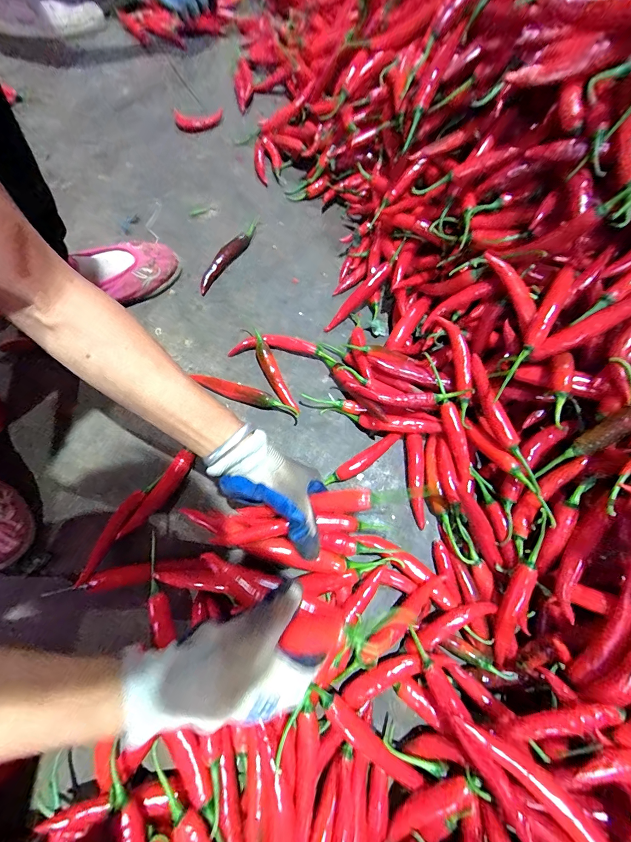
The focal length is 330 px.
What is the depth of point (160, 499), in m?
0.377
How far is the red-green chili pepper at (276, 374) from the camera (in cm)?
43.8
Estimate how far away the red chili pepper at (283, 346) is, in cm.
45.2
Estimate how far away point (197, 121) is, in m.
0.614
